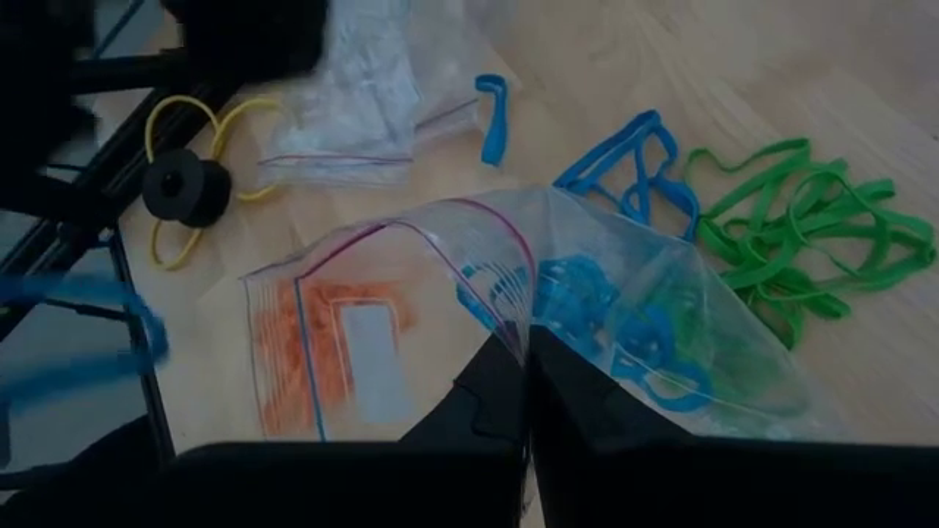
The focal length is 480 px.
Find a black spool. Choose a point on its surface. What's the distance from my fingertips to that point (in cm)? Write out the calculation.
Where the fingertips would meet: at (517, 345), depth ≈ 10.9 cm
Black spool: at (187, 182), depth ≈ 42.1 cm
Ahead = object depth − fingertip depth = 42.1 − 10.9 = 31.2 cm
Right of the fingertips ≈ -26.3 cm
Down from the fingertips ≈ -9.1 cm
Total distance = √(ahead² + right² + down²) = √(31.2² + (-26.3)² + (-9.1)²) = 41.8 cm
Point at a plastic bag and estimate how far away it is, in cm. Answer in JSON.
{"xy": [367, 336], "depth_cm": 34.9}
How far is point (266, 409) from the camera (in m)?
0.378
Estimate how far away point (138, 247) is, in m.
0.496
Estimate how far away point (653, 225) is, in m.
0.278
